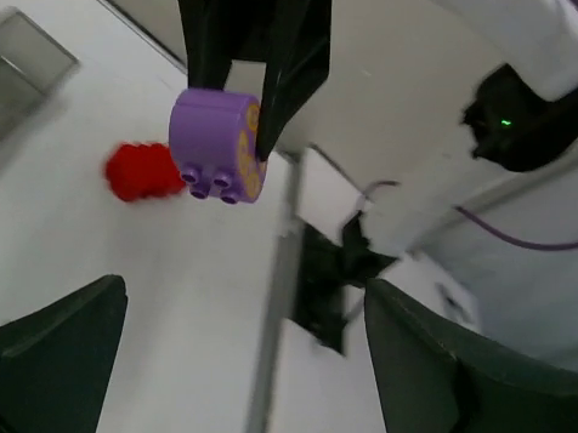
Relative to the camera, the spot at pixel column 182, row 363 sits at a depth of 20 inches.
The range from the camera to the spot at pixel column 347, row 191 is 38 inches.
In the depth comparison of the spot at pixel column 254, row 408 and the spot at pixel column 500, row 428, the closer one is the spot at pixel column 500, row 428.
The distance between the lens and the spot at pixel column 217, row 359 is 21 inches.
